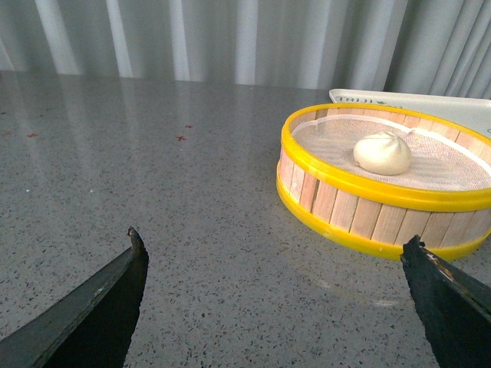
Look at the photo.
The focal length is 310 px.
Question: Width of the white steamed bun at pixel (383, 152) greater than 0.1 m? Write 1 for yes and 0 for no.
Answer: 0

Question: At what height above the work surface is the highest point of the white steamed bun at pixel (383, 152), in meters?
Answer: ~0.064 m

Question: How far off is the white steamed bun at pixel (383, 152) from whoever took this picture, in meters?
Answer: ~0.308 m

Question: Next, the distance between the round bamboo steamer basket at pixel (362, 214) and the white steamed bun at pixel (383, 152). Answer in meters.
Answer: ~0.096 m

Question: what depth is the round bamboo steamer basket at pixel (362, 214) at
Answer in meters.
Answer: ~0.245 m

